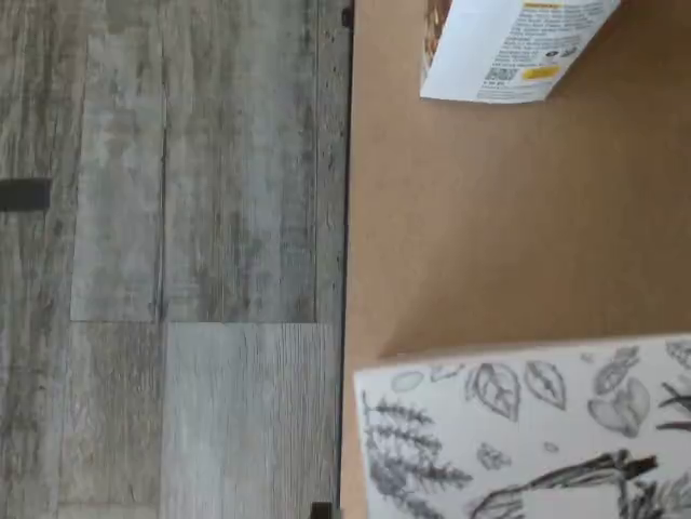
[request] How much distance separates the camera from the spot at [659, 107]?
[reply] Somewhere near 30.3 centimeters.
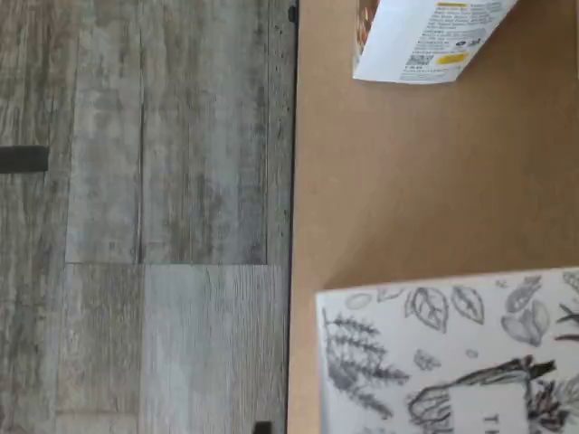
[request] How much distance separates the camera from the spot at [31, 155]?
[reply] Somewhere near 37.7 centimeters.
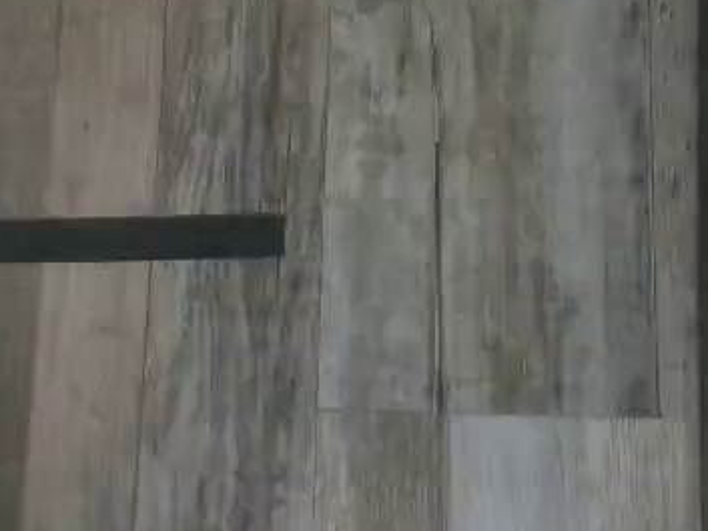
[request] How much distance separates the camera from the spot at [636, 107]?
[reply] Somewhere near 49.4 centimeters.
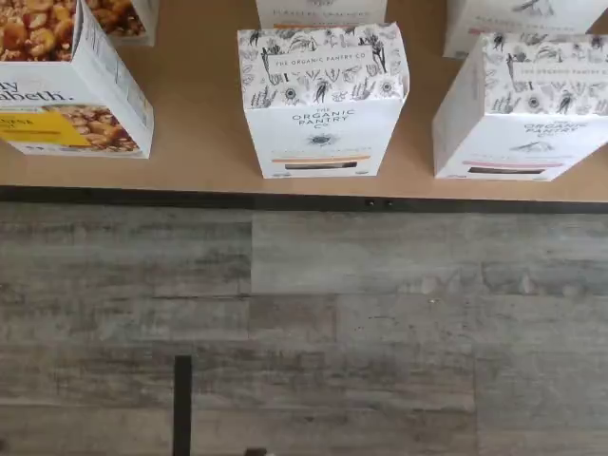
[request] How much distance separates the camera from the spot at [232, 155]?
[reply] Somewhere near 60.3 centimeters.
